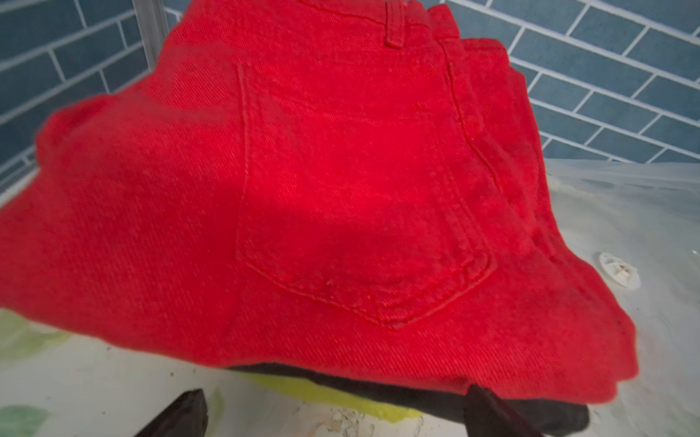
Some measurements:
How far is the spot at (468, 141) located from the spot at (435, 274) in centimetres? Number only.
10.7

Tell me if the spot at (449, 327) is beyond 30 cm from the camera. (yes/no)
no

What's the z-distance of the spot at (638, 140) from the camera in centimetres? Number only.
52.1

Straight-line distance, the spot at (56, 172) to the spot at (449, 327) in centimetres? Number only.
14.9

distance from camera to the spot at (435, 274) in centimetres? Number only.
12.2

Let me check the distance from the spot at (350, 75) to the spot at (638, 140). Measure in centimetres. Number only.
59.7

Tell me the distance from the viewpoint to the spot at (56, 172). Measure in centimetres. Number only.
8.7

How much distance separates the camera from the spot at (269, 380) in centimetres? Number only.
19.7

